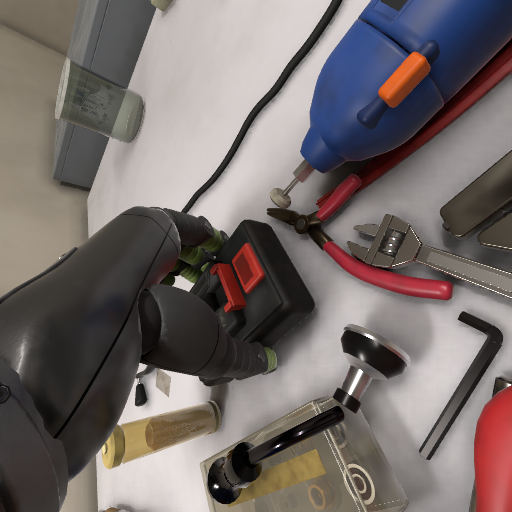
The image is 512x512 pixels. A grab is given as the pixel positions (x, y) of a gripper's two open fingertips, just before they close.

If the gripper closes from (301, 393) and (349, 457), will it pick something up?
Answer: Yes

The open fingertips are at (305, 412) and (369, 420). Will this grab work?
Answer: No

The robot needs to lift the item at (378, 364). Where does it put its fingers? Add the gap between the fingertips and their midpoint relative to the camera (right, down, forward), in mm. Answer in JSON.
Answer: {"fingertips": [[310, 384], [363, 453]], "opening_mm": 35, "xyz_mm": [36, 74, 130]}

